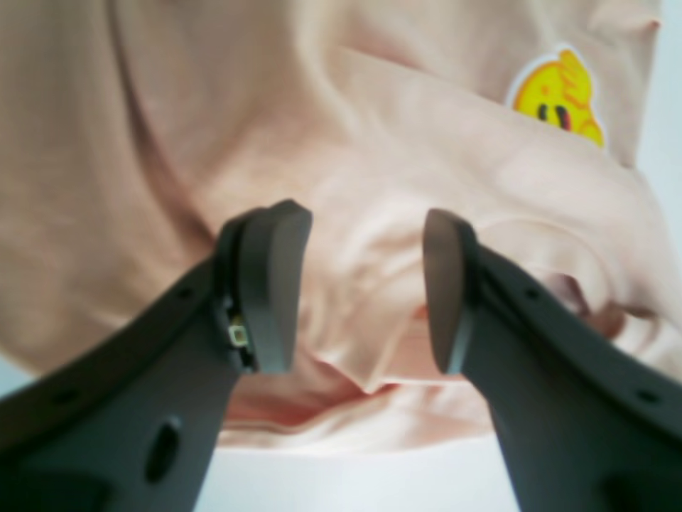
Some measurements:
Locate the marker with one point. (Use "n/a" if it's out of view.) n/a
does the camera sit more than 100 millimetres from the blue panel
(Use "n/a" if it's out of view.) n/a
Which lies at the greater depth: the surface at <361, 409> or the surface at <142, 359>? The surface at <361, 409>
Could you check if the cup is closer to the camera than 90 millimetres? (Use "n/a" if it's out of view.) n/a
Which has more distance from the camera: the surface at <475, 251> or the surface at <99, 89>? The surface at <99, 89>
Where in the image can you see an emblem? (Use "n/a" if it's out of view.) <558, 96>
